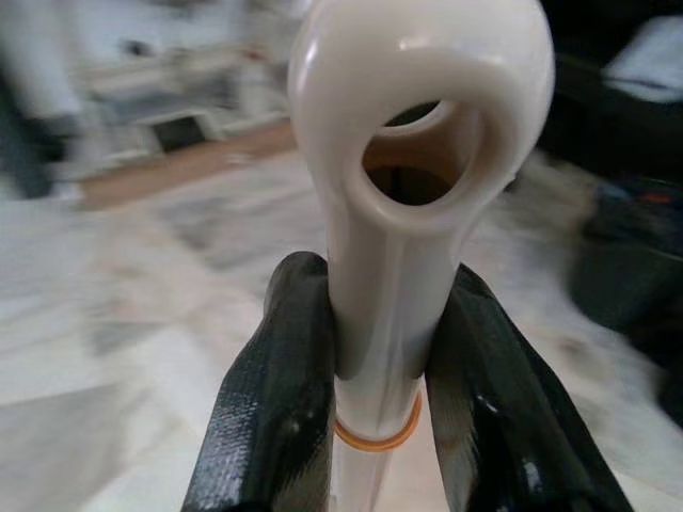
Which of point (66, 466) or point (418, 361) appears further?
point (66, 466)

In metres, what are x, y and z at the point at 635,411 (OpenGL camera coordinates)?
(0.578, -0.304, -0.874)

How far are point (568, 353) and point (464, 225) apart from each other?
1.039m

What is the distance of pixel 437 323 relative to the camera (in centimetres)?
7.8

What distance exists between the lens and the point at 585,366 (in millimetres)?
938

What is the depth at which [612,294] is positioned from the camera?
37.53 inches

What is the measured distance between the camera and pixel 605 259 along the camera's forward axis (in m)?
0.921

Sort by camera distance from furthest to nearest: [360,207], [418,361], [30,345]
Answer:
[30,345]
[418,361]
[360,207]

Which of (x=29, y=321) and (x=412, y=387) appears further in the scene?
(x=29, y=321)

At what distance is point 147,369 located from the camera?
2.993ft

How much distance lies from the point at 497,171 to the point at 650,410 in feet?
3.459

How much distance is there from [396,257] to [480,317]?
0.78 inches

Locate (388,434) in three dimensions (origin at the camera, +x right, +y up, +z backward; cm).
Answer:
(1.0, -4.4, -10.8)

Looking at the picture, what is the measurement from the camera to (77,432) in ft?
2.736

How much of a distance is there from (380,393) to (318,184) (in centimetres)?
5.0

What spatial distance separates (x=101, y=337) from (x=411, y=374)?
1052 millimetres

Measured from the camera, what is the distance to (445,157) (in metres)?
0.063

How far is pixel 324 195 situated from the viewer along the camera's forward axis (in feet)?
0.205

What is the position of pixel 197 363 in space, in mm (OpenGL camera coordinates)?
(-321, -221, -925)

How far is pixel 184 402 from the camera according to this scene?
2.845 ft

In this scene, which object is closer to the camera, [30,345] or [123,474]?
[123,474]

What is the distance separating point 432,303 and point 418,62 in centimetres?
3.7

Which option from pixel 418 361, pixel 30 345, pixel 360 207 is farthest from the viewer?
pixel 30 345
